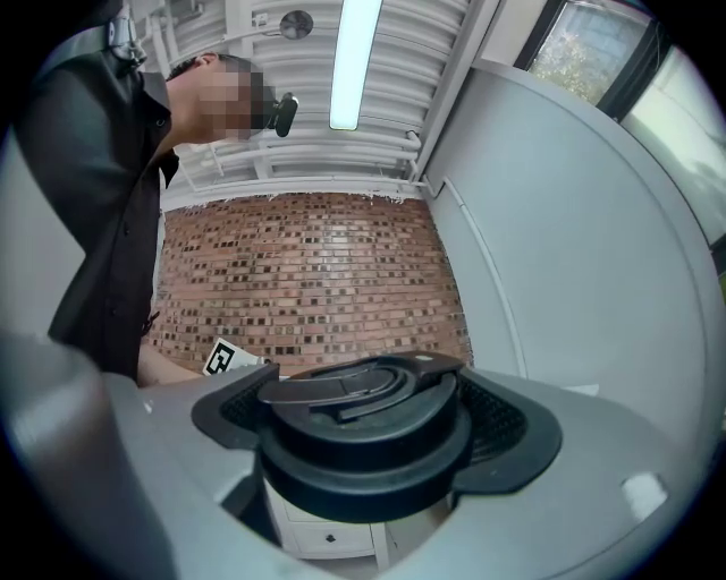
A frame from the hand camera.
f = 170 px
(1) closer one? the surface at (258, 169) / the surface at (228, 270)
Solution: the surface at (228, 270)
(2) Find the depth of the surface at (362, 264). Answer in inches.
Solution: 47.5 inches
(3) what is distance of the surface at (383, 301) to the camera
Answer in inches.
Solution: 44.4 inches
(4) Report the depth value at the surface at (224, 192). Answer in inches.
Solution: 48.8 inches
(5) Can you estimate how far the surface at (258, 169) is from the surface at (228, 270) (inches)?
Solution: 41.0 inches
